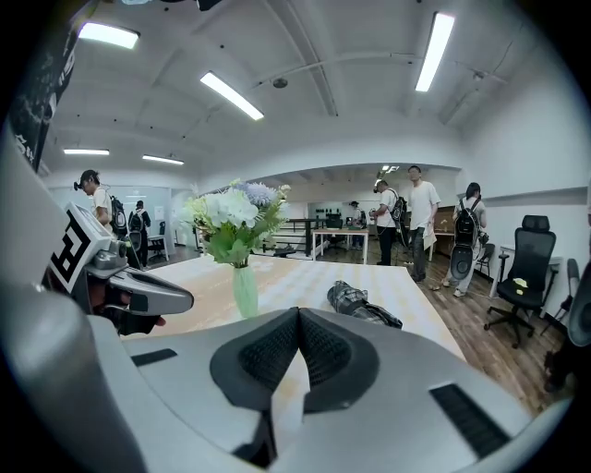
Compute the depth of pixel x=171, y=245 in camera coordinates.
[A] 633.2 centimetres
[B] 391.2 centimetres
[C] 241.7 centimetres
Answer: B
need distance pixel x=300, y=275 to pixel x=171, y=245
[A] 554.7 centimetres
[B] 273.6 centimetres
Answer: A
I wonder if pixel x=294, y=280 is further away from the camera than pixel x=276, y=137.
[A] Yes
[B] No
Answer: B
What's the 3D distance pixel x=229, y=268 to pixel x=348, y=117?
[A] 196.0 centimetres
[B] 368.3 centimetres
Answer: B
